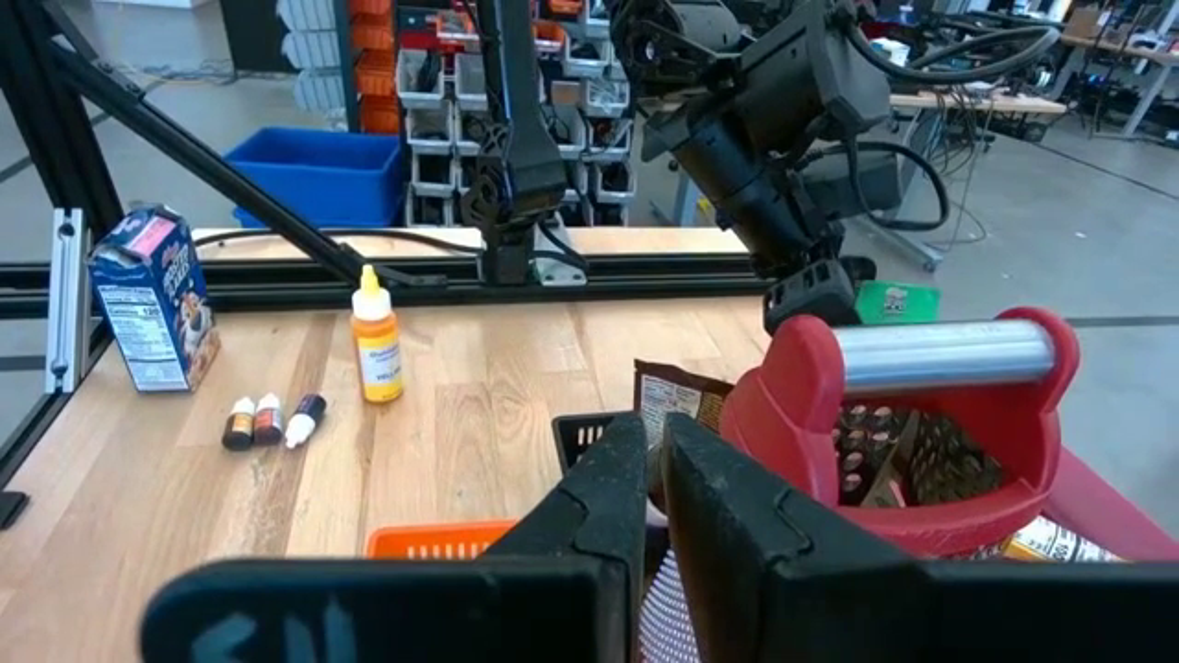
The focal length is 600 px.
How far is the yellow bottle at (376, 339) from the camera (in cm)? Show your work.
Physical size ≈ 11.2 cm
Endpoints: (368, 265), (383, 401)
Size in pixels = sqrt((383 - 368)^2 + (401 - 265)^2) = 137 px
Distance from the camera = focal length * physical size / size in pixels = 600 * 11.2 / 137 = 49.1 cm
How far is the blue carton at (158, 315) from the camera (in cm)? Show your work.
Physical size ≈ 13.5 cm
Endpoints: (129, 217), (181, 390)
Size in pixels = sqrt((181 - 129)^2 + (390 - 217)^2) = 181 px
Distance from the camera = focal length * physical size / size in pixels = 600 * 13.5 / 181 = 44.8 cm
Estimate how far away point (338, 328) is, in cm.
57.1
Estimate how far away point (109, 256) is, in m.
0.405
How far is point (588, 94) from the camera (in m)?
2.074
